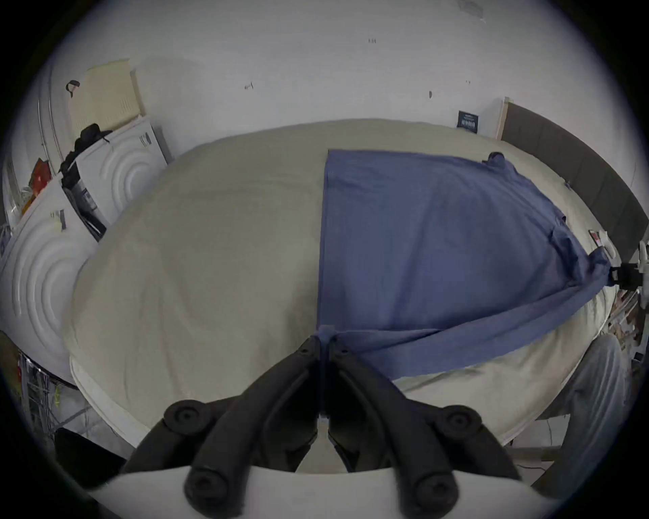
Q1. i need the depth for point column 205, row 249
Answer in millimeters. No need to be exact. Format: JSON
A1. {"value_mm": 243}

Q2. I want to know how far point column 425, row 117 is from the camera. Answer in millimeters. No need to be exact. Format: JSON
A2. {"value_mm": 797}

Q3. What is the depth value of point column 183, row 271? Answer in millimeters. No need to be exact. Format: JSON
A3. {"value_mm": 221}

Q4. how far away is point column 250, row 123 from the camera in this shot
Answer in millimeters. No need to be exact. Format: JSON
A4. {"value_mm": 812}

Q5. hey which is further back, point column 450, row 121 or point column 441, row 131
Format: JSON
A5. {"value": "point column 450, row 121"}

Q6. Measure point column 250, row 123 to point column 205, row 249, straight line. Answer in millimeters. No need to be exact. Format: JSON
A6. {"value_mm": 946}

Q7. At what distance from the camera does point column 174, row 239 appear? Answer in millimeters. No need to be exact. Format: JSON
A7. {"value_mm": 267}

